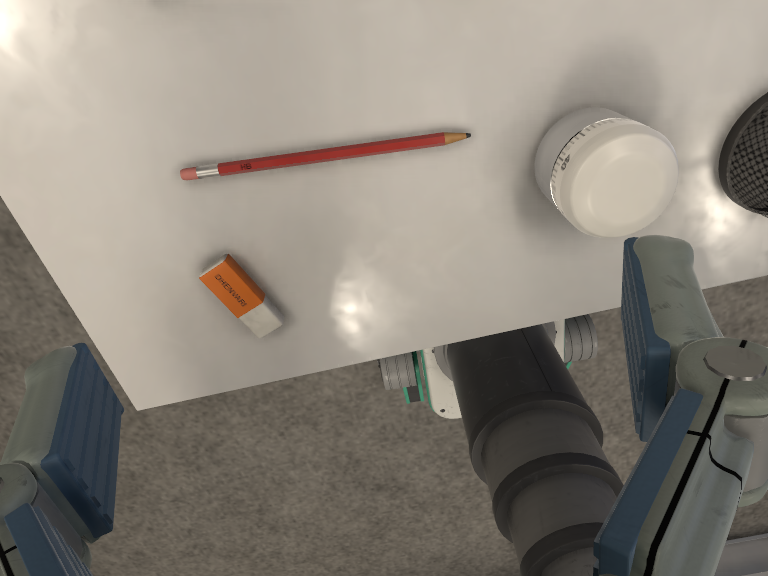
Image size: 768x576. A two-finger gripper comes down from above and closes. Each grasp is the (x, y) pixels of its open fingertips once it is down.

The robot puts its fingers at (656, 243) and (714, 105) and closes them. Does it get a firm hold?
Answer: No

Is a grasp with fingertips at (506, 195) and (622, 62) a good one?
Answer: No

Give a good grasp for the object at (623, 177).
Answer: [[551, 229], [655, 105]]

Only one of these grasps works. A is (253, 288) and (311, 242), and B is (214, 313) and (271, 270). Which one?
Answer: B

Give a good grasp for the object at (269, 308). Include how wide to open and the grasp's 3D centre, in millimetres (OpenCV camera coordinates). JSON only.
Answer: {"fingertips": [[219, 310], [270, 277]], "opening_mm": 46, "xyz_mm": [-96, 4, 354]}

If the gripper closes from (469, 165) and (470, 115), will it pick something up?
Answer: No

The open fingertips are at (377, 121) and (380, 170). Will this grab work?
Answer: Yes

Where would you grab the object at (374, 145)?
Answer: [[326, 132], [328, 172]]

